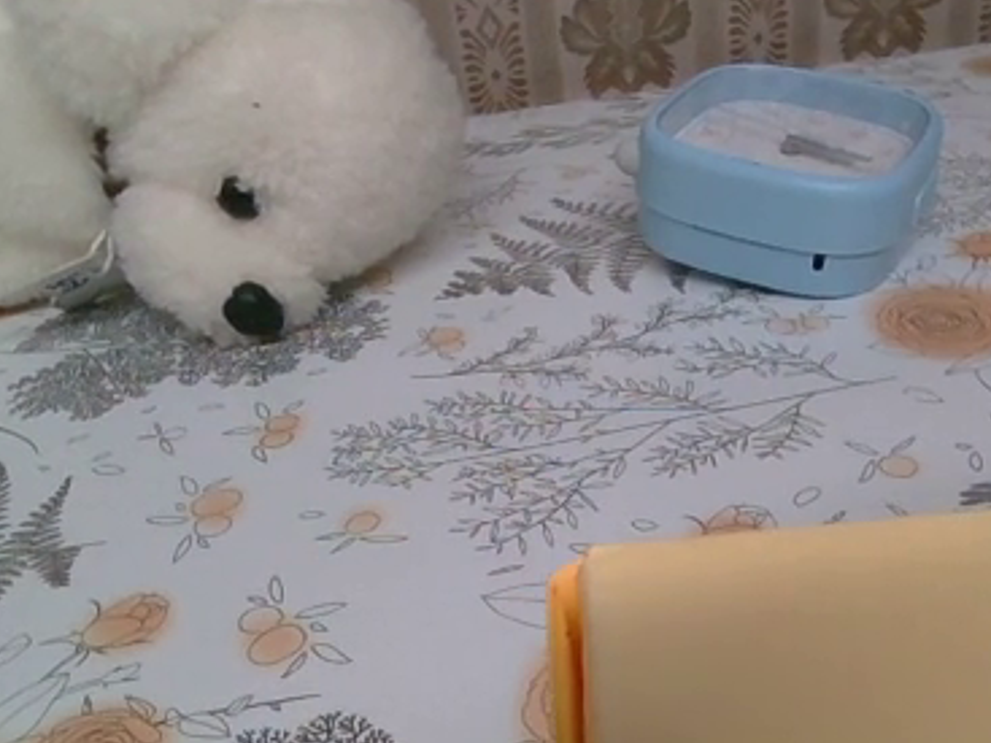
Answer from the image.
To put the white plush toy at the image centre by turning the camera, should the camera turn right or left?
Answer:
Left
Gust hitting the white plush toy on its outward-facing side: would it move left or right in the photo?
Answer:
Right
